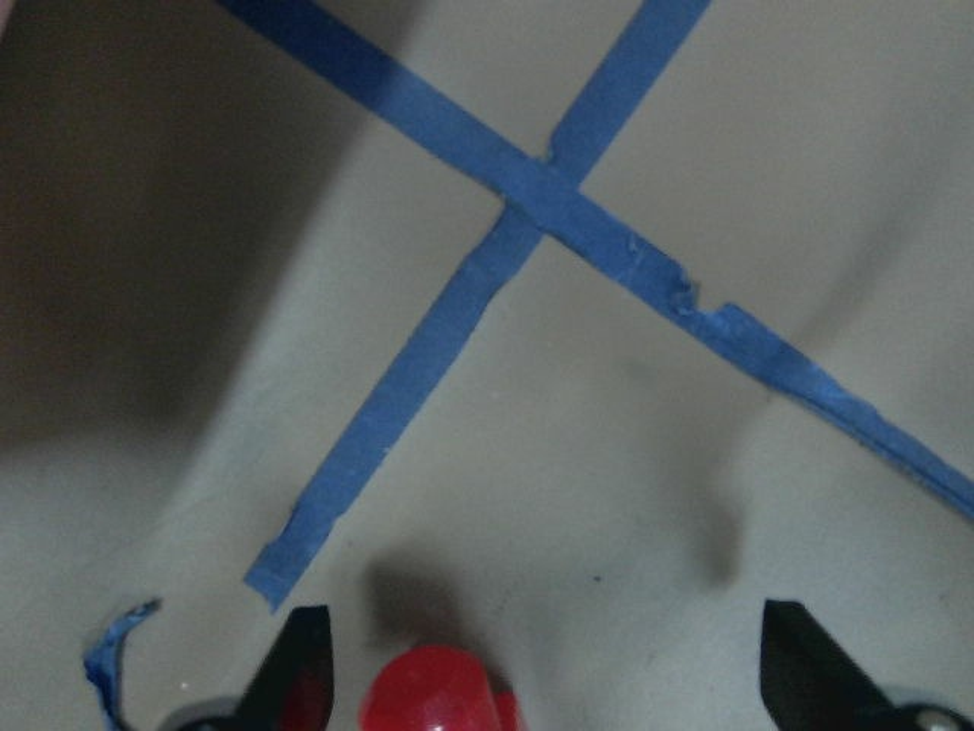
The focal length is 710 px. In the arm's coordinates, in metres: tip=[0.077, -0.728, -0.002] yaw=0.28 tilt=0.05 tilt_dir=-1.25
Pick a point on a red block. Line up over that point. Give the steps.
Red block: pixel (443, 690)
Spot straight below the gripper: (542, 620)
Error right in the picture ~ -0.021 m
Error up in the picture ~ -0.001 m
Picture right, in the arm's axes = (cos(yaw), sin(yaw)) = (cos(0.28), sin(0.28)) = (0.961, 0.276)
Picture up, in the arm's axes = (-sin(yaw), cos(yaw)) = (-0.276, 0.961)
Move = error right * picture right + error up * picture up = -0.021 * (0.961, 0.276) + (-0.001) * (-0.276, 0.961) = (-0.020, -0.007) m
Target = tip + move = (0.077, -0.728) + (-0.020, -0.007) = (0.057, -0.735) m
Length of the move = sqrt((-0.020)**2 + (-0.007)**2) = 0.021 m
Lined up before moving (within 0.02 m)? 0.021 >= 0.02, so no
